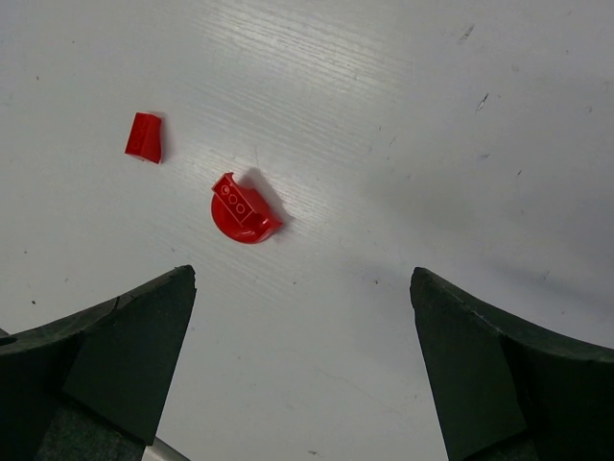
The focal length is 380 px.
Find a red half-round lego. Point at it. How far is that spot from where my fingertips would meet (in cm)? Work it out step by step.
Where the fingertips would meet: at (301, 275), depth ≈ 14.9 cm
Red half-round lego: at (242, 213), depth ≈ 25.1 cm
Forward = object depth − fingertip depth = 25.1 − 14.9 = 10.2 cm
Right of the fingertips ≈ -4.3 cm
Down from the fingertips ≈ -2.8 cm
Distance = √(forward² + right² + down²) = √(10.2² + (-4.3)² + (-2.8)²) = 11.4 cm
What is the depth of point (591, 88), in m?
0.184
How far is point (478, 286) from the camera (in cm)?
22.4
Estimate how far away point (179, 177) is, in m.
0.282
